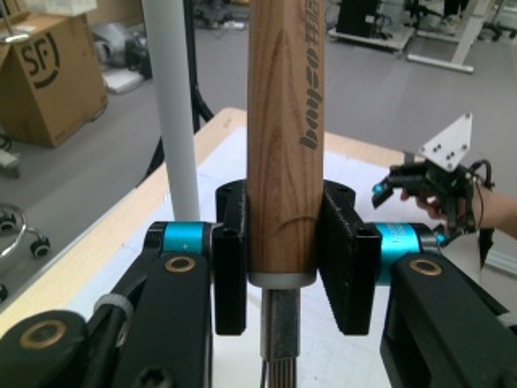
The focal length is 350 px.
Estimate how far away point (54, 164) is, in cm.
166.1
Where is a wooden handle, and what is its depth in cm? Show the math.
Position in the image: (288, 20)
Endpoints: (247, 143), (321, 145)
Apparent size = sqrt((321 - 247)^2 + (145 - 143)^2) = 74 px
Real size: about 2.0 cm
Distance = focal length * real size / apparent size = 350 * 2.0 / 74 = 9.5 cm
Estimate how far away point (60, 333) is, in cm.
5.5
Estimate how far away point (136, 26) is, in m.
2.739
